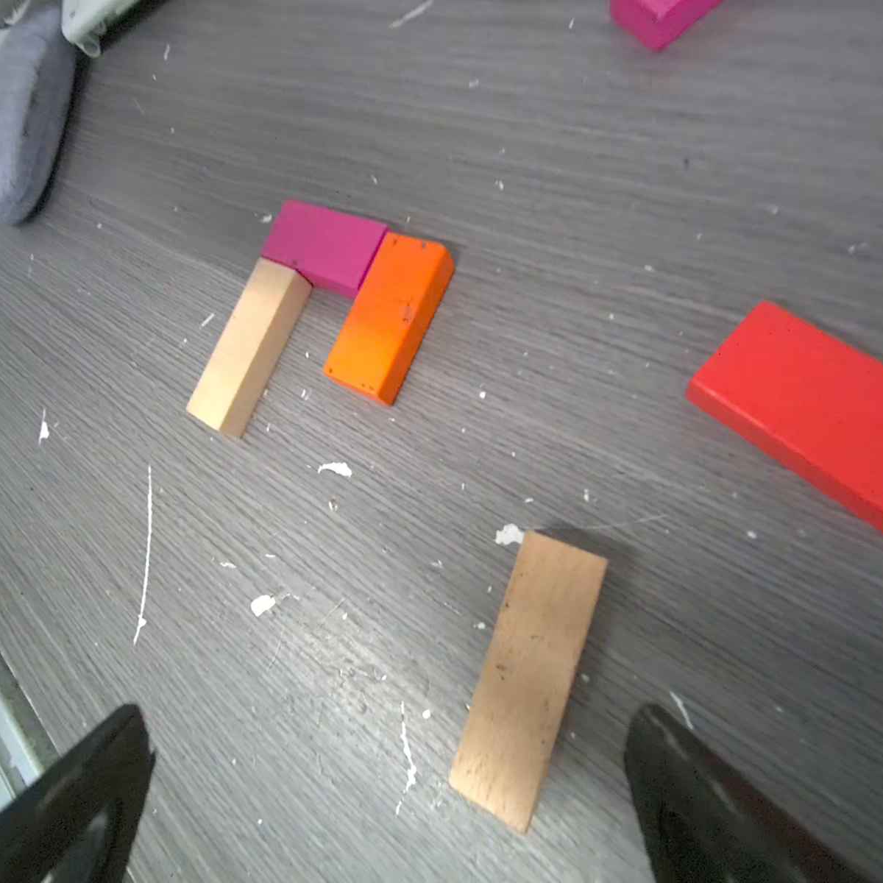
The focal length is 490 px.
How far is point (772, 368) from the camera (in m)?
0.14
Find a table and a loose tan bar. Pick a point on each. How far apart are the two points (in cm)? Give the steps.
Table: pixel (710, 192), depth ≈ 16.5 cm
Loose tan bar: pixel (531, 682), depth ≈ 14.1 cm
Offset in the image plane ≈ 15.7 cm
Depth offset = 16.5 - 14.1 = 2.4 cm
Total distance = sqrt(offset in the image plane^2 + depth offset^2) = sqrt(15.7^2 + 2.4^2) = 15.9 cm
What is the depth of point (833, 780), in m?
0.12
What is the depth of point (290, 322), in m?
0.22
